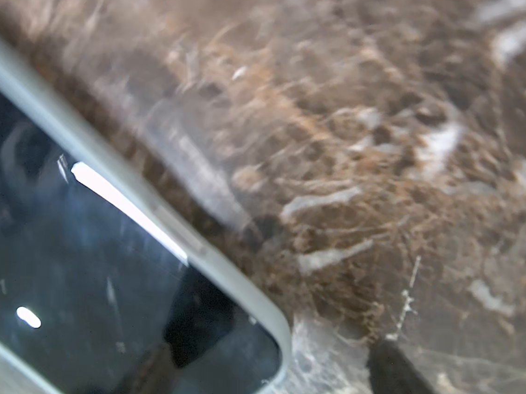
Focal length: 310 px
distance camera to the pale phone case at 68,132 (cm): 8.2
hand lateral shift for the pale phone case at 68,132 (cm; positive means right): -5.3
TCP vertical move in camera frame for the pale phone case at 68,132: up
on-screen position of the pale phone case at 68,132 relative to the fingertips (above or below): above
